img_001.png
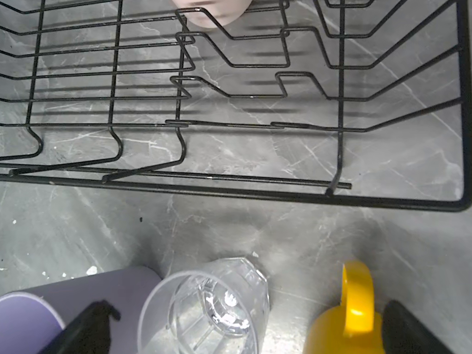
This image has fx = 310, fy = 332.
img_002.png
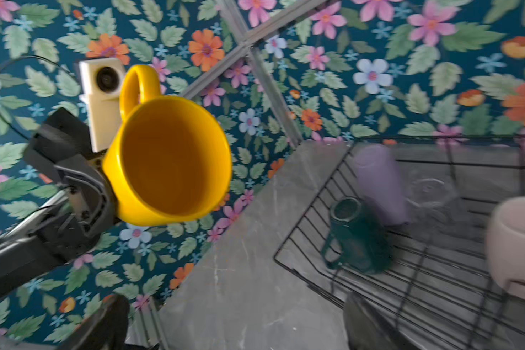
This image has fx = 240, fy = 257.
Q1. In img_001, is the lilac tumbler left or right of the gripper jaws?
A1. left

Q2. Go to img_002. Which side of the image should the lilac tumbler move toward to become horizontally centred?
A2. left

